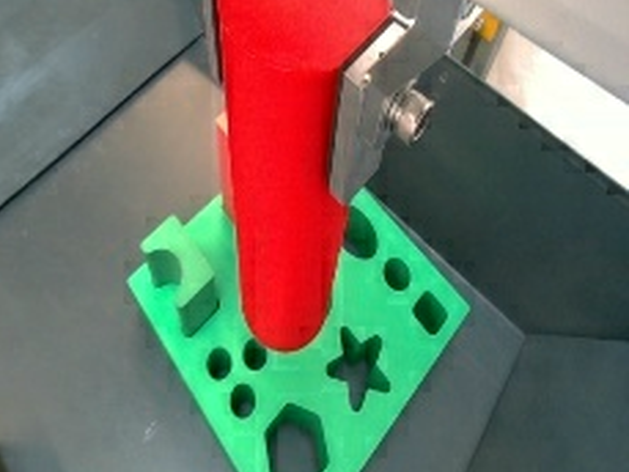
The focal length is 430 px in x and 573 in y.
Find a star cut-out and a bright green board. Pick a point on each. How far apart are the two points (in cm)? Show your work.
Star cut-out: pixel (355, 366), depth ≈ 41.6 cm
Bright green board: pixel (391, 316), depth ≈ 39.3 cm
Difference across the image ≈ 5.0 cm
Depth difference = 41.6 − 39.3 = 2.3 cm
Straight-line distance = √(difference across the image² + depth difference²) = √(5.0² + 2.3²) = 5.5 cm
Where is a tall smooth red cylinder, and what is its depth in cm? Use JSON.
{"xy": [292, 9], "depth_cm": 12.2}
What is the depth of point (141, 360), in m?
0.419
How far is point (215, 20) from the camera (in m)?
0.139
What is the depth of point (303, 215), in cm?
14.8
